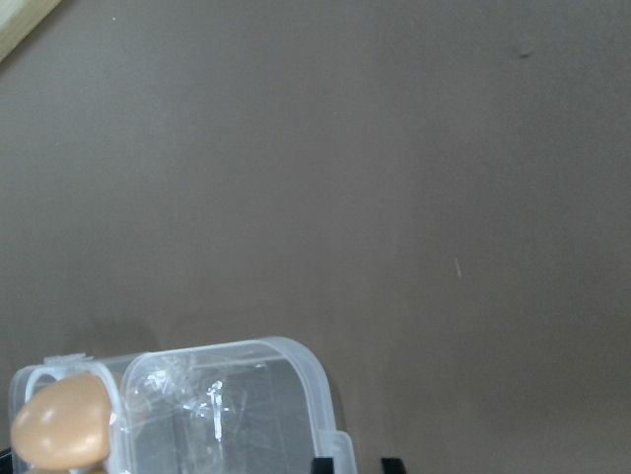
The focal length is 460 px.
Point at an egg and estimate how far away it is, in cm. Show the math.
Location: (60, 434)
Opposite edges: (11, 439), (110, 412)
Size in pixels = sqrt((110 - 11)^2 + (439 - 412)^2) = 103 px
True size: about 4.6 cm
Distance = focal length * true size / size in pixels = 460 * 4.6 / 103 = 20.5 cm
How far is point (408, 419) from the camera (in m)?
0.170
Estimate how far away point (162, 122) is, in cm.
25.0
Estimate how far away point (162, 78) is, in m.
0.250
